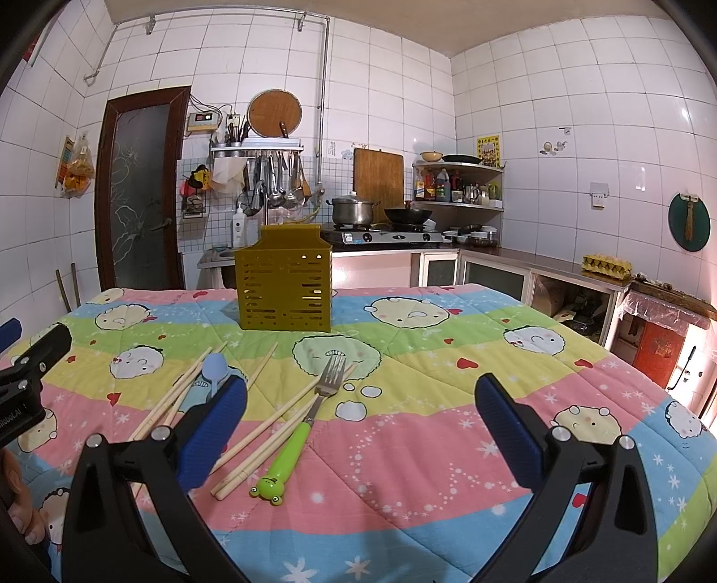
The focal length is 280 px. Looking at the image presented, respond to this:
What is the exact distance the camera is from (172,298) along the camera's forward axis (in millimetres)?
536

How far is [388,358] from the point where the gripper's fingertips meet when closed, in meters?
0.222

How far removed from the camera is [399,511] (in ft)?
0.454

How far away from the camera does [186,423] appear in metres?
0.067

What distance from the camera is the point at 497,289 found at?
4.955ft

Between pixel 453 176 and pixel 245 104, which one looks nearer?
pixel 245 104

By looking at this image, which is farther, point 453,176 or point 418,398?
point 453,176

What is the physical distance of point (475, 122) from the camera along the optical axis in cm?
198.3

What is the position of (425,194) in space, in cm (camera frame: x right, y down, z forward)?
(53.4, -81.1, 211.0)

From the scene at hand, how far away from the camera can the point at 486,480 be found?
6.03 inches

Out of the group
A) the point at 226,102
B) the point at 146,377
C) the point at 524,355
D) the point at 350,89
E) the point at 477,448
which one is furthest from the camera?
the point at 350,89

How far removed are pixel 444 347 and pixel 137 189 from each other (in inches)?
75.10

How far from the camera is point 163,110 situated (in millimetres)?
1143

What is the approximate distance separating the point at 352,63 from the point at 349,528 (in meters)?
2.458

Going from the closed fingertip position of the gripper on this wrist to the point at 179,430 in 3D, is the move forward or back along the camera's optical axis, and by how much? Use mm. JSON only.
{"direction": "back", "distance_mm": 66}

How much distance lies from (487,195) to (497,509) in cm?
223.7

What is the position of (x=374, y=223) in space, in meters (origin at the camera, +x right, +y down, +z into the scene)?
(0.103, -0.479, 1.827)

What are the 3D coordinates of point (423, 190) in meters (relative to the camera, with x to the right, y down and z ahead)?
(0.523, -0.844, 2.103)

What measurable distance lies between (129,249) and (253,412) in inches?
70.86

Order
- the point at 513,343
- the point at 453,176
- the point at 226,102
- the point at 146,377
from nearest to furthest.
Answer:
the point at 146,377, the point at 513,343, the point at 226,102, the point at 453,176

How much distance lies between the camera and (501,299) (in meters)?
0.532

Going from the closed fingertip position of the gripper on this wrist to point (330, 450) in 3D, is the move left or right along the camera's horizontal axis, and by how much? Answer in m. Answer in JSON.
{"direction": "left", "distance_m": 0.024}

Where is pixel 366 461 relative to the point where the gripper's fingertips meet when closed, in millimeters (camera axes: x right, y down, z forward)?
(4, 92, 56)

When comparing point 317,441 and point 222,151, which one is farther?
point 222,151

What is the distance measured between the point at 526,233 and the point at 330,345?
79.17 inches

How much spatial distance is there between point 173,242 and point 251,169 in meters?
0.673

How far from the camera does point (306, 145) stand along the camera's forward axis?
166.6 centimetres
